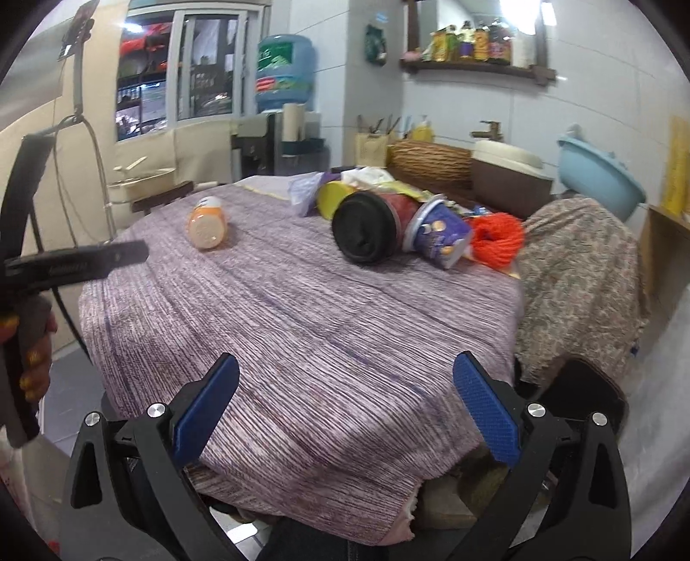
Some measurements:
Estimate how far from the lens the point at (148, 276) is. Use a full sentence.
The depth of the point at (148, 276) is 28.7 centimetres.
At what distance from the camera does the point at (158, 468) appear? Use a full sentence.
The camera is separated from the point at (158, 468) by 4.1 centimetres.
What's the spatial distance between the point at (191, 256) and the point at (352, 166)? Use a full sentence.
Measured point to point, the point at (191, 256) and the point at (352, 166) are 96.0 centimetres apart.
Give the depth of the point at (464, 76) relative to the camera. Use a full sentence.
The camera's distance to the point at (464, 76) comes out to 87.1 centimetres.
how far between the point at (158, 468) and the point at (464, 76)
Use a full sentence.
In the real scene, the point at (158, 468) and the point at (464, 76) are separated by 142.1 centimetres, point to point.
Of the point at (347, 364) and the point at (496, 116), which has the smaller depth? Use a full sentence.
Of the point at (347, 364) and the point at (496, 116), the lower depth value goes to the point at (347, 364).
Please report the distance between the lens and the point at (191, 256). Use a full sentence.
From where the picture was taken, the point at (191, 256) is about 33.5 centimetres away.
